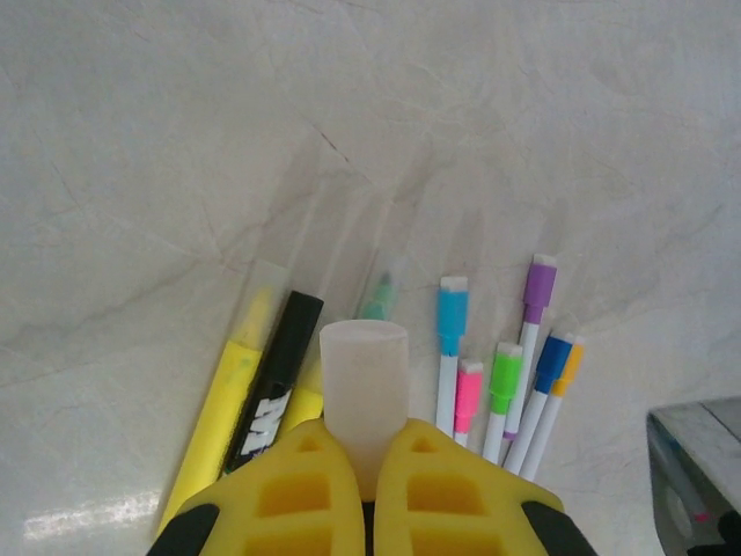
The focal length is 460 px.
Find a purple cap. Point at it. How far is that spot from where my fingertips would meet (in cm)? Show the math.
Where the fingertips would meet: at (367, 451), depth: about 9.3 cm
Purple cap: at (541, 275), depth: about 26.2 cm
Ahead = object depth - fingertip depth = 26.2 - 9.3 = 16.9 cm
Right of the fingertips: about 10.2 cm
Down from the fingertips: about -3.8 cm
Total distance = sqrt(ahead^2 + right^2 + down^2) = sqrt(16.9^2 + 10.2^2 + (-3.8)^2) = 20.1 cm
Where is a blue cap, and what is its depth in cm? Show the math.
Location: (557, 350)
Opposite edges: (541, 392), (560, 340)
Size in the image = sqrt((560 - 541)^2 + (392 - 340)^2) = 55 px
Real size: about 3.5 cm
Distance = focal length * real size / size in the image = 460 * 3.5 / 55 = 29.3 cm
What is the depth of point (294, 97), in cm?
18.7
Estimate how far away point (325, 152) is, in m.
0.20
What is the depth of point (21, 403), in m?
0.16
